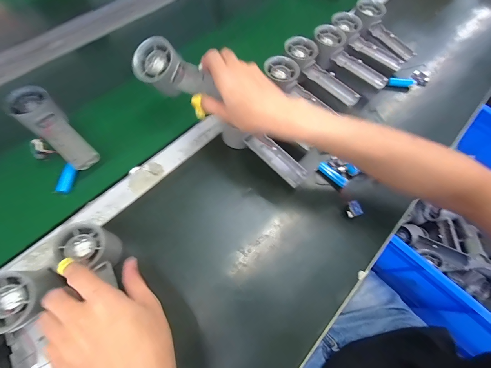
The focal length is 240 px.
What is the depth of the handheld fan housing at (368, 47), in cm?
46.2
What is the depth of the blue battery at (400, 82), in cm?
46.2
